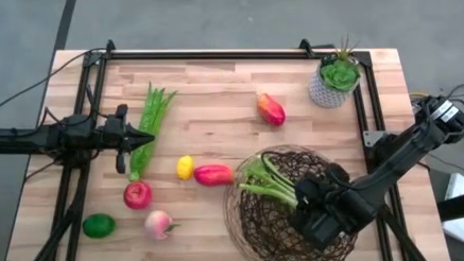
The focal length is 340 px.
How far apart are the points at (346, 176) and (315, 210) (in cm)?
11.6
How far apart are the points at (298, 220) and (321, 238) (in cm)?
10.7
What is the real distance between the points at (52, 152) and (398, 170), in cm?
79.9
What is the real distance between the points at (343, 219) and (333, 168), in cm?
17.3
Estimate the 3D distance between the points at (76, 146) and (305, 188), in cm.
57.9
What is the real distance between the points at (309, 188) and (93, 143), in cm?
54.9
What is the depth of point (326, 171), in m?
0.816
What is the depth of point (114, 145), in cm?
89.6
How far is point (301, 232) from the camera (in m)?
0.763
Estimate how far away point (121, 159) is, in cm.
86.2
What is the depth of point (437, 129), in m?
0.626
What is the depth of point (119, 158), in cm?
86.2
